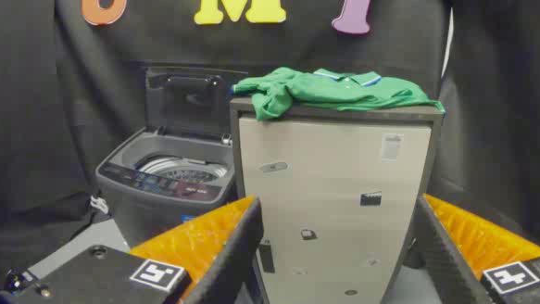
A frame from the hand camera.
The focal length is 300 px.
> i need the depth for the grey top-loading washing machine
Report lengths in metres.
0.667 metres.
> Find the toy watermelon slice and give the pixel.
Not in this picture.
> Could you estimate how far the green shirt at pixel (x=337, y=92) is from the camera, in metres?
0.515 metres.
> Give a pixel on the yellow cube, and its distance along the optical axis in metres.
Not in frame.
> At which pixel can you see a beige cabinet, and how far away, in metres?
(x=332, y=212), 0.624 metres
